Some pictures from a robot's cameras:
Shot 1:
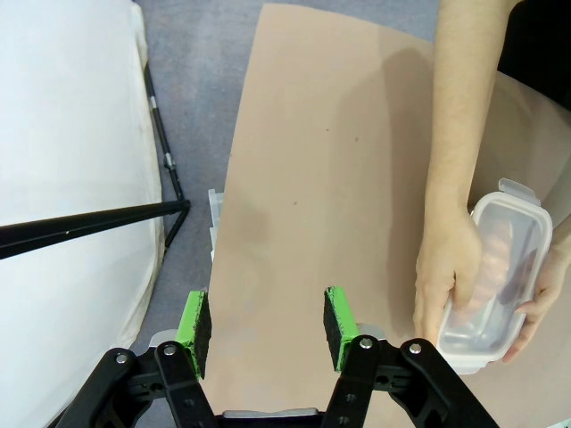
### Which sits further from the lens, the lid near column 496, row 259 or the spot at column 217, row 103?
spot at column 217, row 103

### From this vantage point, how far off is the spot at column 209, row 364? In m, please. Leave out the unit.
0.353

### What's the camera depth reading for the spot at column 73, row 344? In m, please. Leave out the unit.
0.813

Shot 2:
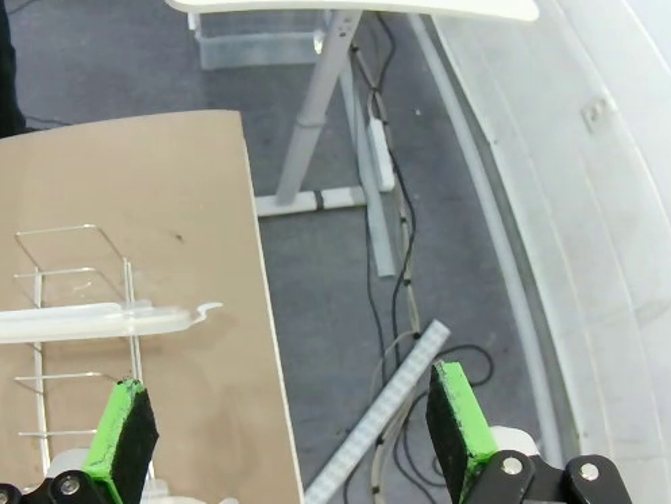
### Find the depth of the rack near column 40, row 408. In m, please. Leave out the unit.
0.351

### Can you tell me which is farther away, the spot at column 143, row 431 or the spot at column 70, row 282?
spot at column 70, row 282

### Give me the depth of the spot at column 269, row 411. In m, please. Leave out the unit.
0.399

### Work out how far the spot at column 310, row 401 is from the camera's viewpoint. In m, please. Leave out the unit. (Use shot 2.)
1.288

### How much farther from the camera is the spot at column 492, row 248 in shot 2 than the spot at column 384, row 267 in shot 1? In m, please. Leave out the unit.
1.246

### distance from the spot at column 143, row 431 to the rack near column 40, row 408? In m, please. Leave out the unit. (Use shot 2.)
0.319

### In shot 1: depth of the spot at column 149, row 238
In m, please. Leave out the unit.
1.190

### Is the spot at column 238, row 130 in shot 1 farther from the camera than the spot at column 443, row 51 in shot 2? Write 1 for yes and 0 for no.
0

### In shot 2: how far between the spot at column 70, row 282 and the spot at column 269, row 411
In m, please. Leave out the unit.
0.212

